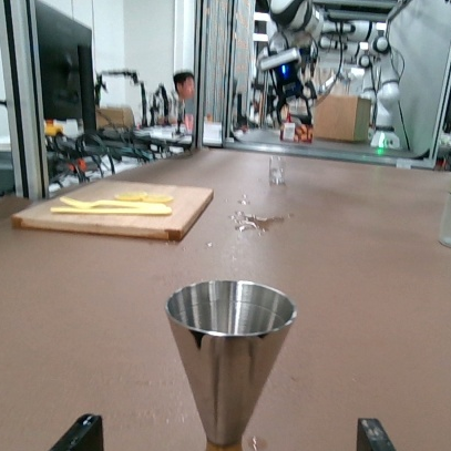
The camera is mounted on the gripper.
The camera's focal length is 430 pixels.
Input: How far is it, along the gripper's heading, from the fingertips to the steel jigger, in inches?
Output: 1.3 in.
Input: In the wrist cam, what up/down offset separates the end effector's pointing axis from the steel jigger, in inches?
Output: Up by 1.2 in.
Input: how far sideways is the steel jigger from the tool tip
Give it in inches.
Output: Left by 0.1 in.
